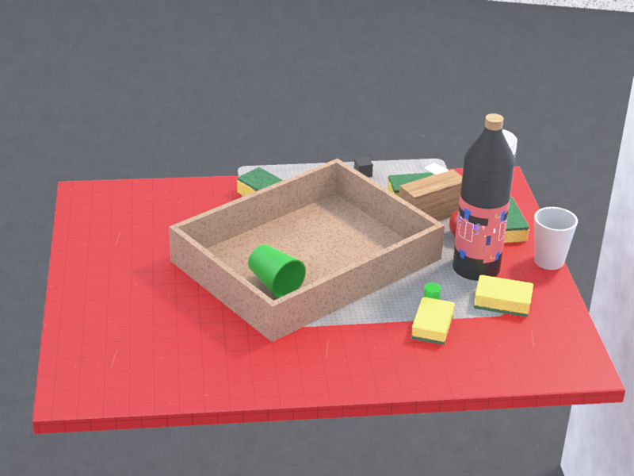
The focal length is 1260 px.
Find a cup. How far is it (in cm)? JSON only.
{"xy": [552, 236], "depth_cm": 227.4}
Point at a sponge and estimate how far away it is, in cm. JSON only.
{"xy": [503, 296], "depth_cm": 219.9}
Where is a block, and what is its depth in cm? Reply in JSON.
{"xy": [434, 194], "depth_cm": 240.5}
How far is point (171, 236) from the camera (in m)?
2.27
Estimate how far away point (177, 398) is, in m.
2.00
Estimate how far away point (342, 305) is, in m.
2.21
